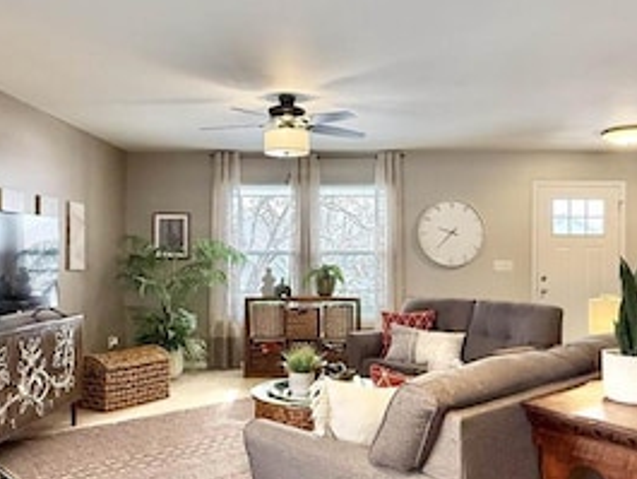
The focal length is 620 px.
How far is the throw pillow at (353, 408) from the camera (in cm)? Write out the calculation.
Endpoints: (311, 389), (397, 389)
True size ≈ 30.0 cm
Size in the image = 397 - 311 = 86 px
Depth = focal length * true size / size in the image = 620 * 30.0 / 86 = 216.3 cm
